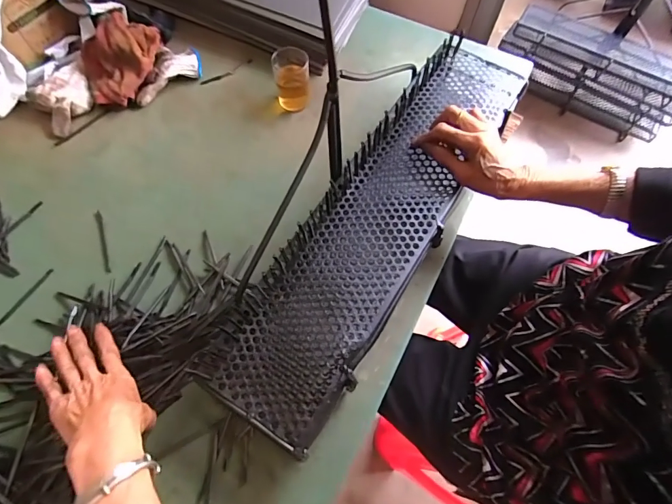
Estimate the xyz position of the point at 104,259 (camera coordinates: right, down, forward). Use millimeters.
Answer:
(-328, 10, 554)

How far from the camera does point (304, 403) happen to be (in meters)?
0.407

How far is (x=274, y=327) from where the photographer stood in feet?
1.467

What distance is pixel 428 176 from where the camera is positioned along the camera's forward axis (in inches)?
20.34

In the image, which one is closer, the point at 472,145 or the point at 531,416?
the point at 531,416

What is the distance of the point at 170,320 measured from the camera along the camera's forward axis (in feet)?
1.648

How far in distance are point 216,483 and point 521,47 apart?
1.520m

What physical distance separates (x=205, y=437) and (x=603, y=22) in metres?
1.658

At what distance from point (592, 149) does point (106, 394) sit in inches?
62.74

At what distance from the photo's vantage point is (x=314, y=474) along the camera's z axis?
0.451m

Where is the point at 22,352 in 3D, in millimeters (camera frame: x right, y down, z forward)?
(-403, 130, 502)

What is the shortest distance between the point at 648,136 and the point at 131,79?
1.553m

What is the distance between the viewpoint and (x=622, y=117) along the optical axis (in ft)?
4.378

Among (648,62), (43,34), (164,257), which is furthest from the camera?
(648,62)

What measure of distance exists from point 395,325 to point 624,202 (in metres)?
0.313

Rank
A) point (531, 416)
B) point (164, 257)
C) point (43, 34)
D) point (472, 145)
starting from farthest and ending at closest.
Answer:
point (43, 34) → point (164, 257) → point (472, 145) → point (531, 416)

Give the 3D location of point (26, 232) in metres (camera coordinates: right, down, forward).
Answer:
(-0.451, -0.028, 0.569)

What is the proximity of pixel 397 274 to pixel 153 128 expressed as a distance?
48.2cm

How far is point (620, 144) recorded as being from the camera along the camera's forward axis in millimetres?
1361

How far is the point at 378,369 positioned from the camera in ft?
1.623

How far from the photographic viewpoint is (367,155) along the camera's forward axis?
0.533m

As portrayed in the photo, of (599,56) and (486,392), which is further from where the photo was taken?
(599,56)

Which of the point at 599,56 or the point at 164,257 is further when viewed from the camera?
the point at 599,56
